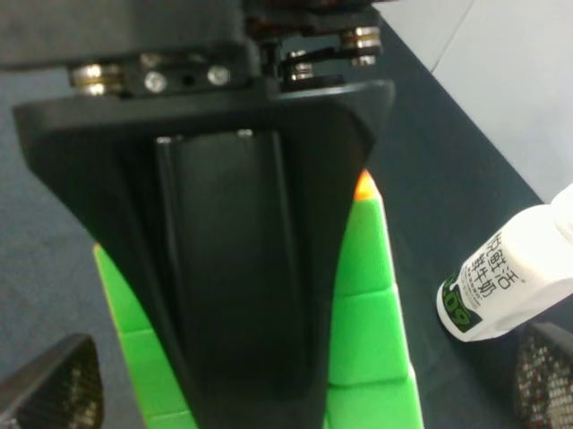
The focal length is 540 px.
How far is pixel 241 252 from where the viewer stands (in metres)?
0.09

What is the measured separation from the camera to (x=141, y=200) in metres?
0.08

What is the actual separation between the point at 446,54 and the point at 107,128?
1.596 ft

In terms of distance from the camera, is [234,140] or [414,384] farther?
[414,384]

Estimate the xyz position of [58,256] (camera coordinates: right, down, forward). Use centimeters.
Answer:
(-15.2, 2.8, 36.4)

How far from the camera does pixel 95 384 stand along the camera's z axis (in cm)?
10.4

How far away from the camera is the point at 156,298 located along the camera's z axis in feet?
0.29

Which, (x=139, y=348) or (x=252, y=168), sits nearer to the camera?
(x=252, y=168)

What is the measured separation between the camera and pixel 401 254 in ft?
1.39

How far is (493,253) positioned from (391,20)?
1.021ft

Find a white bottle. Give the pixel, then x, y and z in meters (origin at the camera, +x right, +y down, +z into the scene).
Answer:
(501, 285), at (0.131, 0.043, 0.337)

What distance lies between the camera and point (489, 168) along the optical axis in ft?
1.64

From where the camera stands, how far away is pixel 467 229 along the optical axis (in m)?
0.46

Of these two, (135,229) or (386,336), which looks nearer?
(135,229)

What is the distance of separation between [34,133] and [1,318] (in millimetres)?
303

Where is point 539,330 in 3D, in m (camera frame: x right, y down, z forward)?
(0.045, 0.021, 0.100)

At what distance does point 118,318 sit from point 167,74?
0.166 feet

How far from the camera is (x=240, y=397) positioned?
9.7cm
